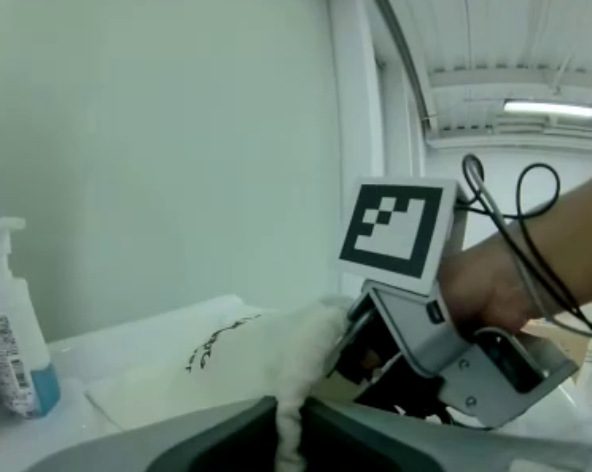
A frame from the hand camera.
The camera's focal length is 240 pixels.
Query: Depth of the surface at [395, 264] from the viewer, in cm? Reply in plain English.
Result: Measured from the camera, the surface at [395, 264] is 11.7 centimetres away.
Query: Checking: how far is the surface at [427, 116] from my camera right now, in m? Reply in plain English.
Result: From where the picture was taken, the surface at [427, 116] is about 2.418 metres away.
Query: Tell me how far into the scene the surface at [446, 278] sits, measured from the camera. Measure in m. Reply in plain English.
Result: The z-distance from the camera to the surface at [446, 278] is 0.106 metres.
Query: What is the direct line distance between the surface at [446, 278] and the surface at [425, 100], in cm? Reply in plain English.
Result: Measured in 3D, the distance from the surface at [446, 278] to the surface at [425, 100] is 277.5 centimetres.
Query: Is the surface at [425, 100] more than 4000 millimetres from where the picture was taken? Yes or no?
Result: no
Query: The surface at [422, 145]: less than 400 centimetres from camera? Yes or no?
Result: yes
